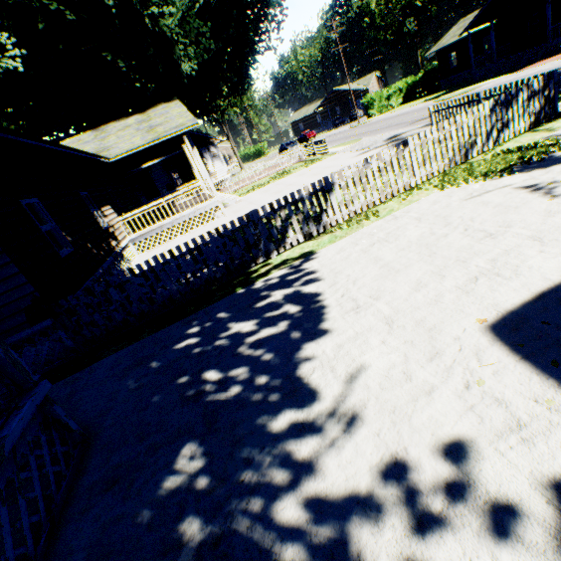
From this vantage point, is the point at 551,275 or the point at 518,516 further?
the point at 551,275

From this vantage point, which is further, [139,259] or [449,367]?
[139,259]

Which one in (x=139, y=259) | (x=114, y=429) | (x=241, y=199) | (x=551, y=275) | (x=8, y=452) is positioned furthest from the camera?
(x=241, y=199)

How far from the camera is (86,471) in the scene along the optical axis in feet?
12.7

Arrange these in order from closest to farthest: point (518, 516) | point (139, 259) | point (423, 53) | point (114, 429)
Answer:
point (518, 516) → point (114, 429) → point (139, 259) → point (423, 53)

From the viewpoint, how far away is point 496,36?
110 feet

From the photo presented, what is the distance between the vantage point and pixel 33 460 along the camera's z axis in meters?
3.50

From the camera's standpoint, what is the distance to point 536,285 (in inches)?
142

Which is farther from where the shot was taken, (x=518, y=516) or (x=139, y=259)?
(x=139, y=259)

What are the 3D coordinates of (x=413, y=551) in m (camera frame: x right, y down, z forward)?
(0.85, 1.74, 1.98)

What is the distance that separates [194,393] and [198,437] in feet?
2.74

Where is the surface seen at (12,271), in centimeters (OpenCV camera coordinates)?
(-535, -18, 655)

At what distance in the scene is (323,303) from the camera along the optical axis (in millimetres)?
5150

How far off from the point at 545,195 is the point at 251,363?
576 cm

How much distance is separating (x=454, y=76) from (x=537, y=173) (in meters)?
44.3

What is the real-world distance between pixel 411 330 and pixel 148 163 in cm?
2583

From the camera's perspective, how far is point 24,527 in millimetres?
3045

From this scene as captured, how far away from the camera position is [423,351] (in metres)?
3.42

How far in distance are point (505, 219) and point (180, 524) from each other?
6138 millimetres

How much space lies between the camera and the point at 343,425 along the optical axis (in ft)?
9.86

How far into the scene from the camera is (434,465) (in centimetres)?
238

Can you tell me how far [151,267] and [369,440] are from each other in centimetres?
614

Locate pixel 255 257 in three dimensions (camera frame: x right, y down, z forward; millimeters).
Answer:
(-618, -577, 7957)
